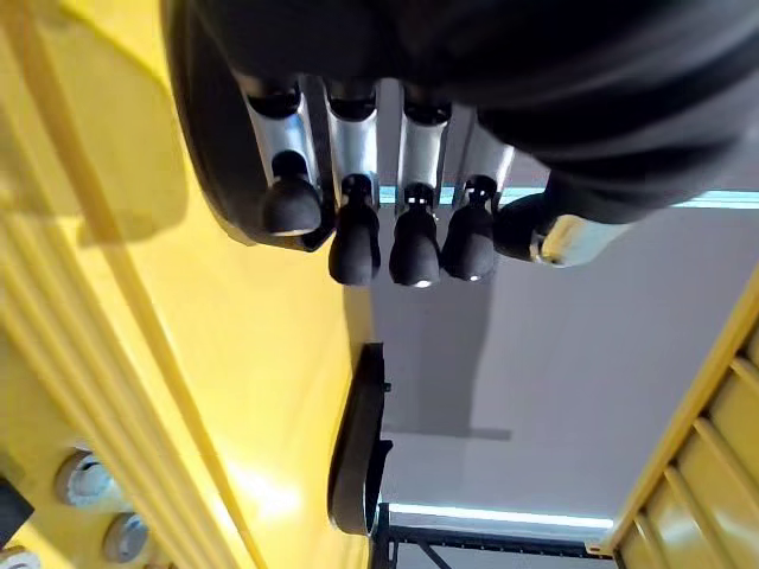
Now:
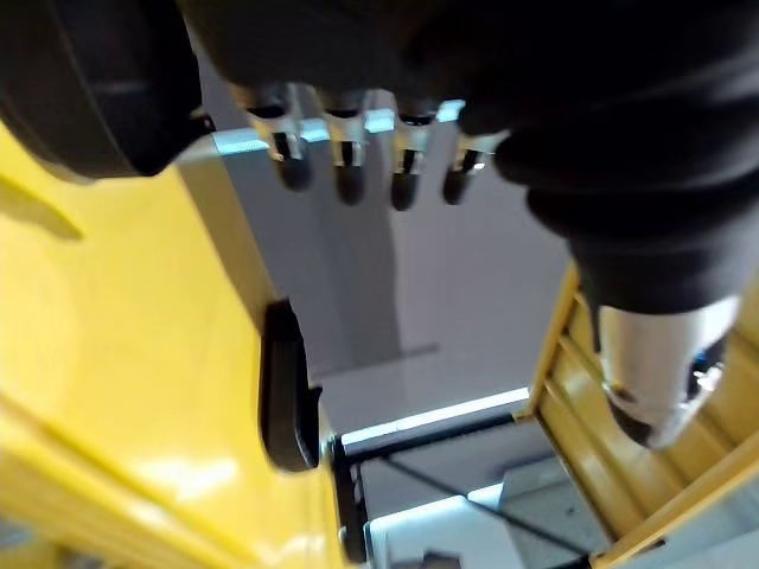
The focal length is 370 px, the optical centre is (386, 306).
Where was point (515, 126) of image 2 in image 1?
on the gripper
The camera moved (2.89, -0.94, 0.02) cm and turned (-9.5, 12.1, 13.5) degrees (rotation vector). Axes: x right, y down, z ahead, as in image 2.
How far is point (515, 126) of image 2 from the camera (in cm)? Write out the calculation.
Same point in image 1: it moves with the camera, so can't triangulate
Estimated depth ~ 10.7 cm
